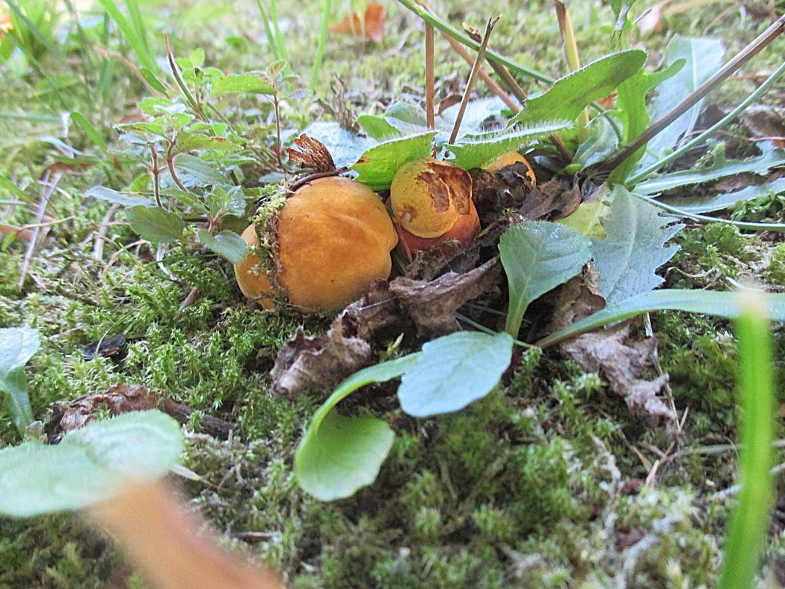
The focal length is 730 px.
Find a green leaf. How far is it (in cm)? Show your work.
Pixel: (346, 440)
Endpoints: (314, 496), (398, 358)
Size in pixels = √((398 − 314)² + (496 − 358)²) = 162 px
True size ≈ 4.2 cm
Depth = focal length × true size / size in pixels = 730 × 4.2 / 162 = 18.9 cm
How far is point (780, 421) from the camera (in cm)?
20.7
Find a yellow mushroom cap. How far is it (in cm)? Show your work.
Pixel: (429, 196)
Endpoints: (395, 214), (470, 176)
Size in pixels = √((470 − 395)² + (214 − 176)²) = 84 px
True size ≈ 2.7 cm
Depth = focal length × true size / size in pixels = 730 × 2.7 / 84 = 23.5 cm
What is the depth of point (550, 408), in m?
0.21
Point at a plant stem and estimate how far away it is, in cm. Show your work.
Pixel: (472, 78)
Endpoints: (451, 142), (496, 16)
Size in pixels = √((496 − 451)² + (142 − 16)²) = 134 px
True size ≈ 4.4 cm
Depth = focal length × true size / size in pixels = 730 × 4.4 / 134 = 24.0 cm
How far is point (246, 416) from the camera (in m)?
0.22
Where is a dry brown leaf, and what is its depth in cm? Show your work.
Pixel: (377, 323)
Endpoints: (272, 378), (500, 266)
Size in pixels = √((500 − 272)² + (378 − 266)²) = 254 px
True size ≈ 7.8 cm
Depth = focal length × true size / size in pixels = 730 × 7.8 / 254 = 22.4 cm
